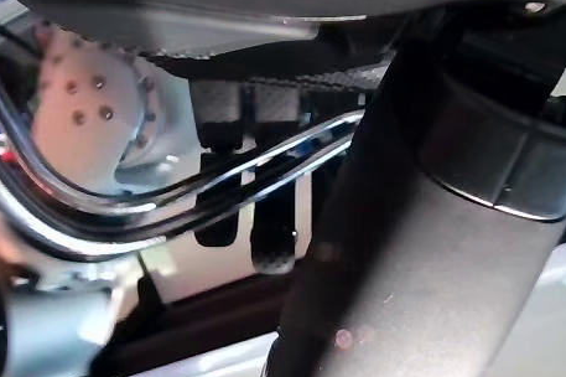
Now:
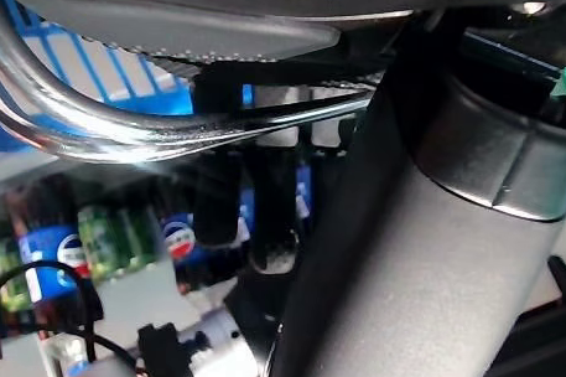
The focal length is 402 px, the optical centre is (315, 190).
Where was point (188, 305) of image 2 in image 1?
hidden
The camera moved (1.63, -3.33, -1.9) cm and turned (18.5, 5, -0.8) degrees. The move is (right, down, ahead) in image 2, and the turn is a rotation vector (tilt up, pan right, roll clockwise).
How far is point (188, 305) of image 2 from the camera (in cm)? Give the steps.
Same point in image 1: hidden, so can't triangulate
Depth by eye: about 68.5 cm
